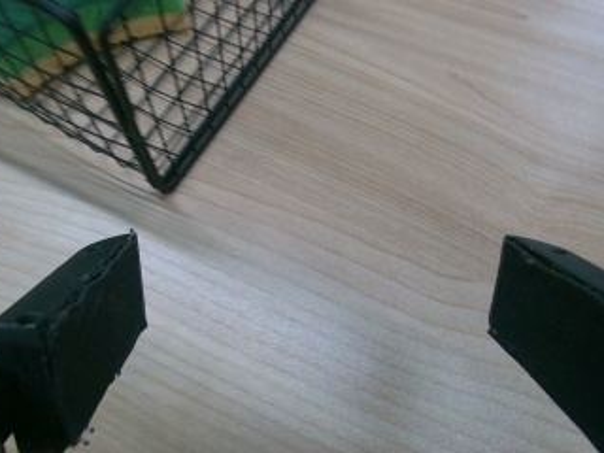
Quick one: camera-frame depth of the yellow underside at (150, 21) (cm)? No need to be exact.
It's roughly 18 cm from the lens.

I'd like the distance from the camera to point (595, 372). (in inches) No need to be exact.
Approximately 3 in.

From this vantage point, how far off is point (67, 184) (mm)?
It's about 155 mm away.

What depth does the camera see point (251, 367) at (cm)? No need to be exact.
Looks like 13 cm.

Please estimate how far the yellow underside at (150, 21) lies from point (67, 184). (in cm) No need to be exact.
My estimate is 8 cm.

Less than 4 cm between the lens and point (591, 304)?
no

